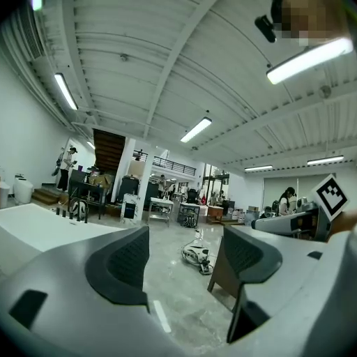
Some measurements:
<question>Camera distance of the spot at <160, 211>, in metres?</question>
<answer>About 4.075 m.</answer>
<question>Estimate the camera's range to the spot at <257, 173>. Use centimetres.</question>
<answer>About 474.7 cm.</answer>
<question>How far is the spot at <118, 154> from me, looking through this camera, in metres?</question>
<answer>About 4.239 m.</answer>
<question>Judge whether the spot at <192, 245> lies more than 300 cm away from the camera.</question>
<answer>No.</answer>
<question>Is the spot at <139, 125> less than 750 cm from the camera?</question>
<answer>Yes.</answer>
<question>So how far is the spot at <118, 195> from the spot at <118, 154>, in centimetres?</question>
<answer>About 193.7 cm.</answer>
